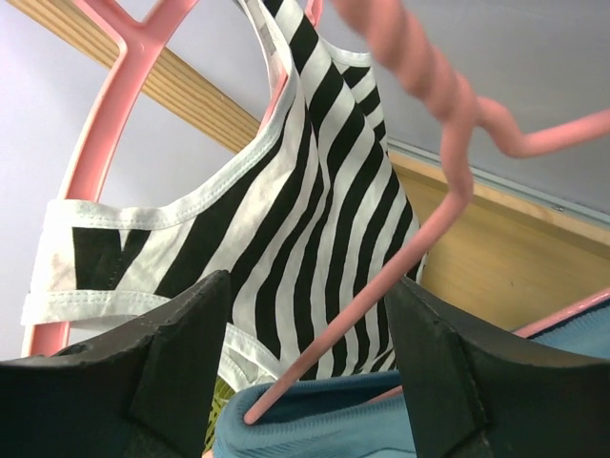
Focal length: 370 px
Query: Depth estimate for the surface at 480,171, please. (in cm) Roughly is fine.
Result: Roughly 53 centimeters from the viewpoint.
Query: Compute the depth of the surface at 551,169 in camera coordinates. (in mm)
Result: Roughly 445 millimeters from the viewpoint.
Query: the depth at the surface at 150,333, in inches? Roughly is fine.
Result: Roughly 3 inches.
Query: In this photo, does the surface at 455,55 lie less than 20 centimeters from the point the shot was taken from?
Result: no
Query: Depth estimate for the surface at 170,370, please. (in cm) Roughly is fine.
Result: 9 centimeters.
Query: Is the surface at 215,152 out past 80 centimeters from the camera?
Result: no
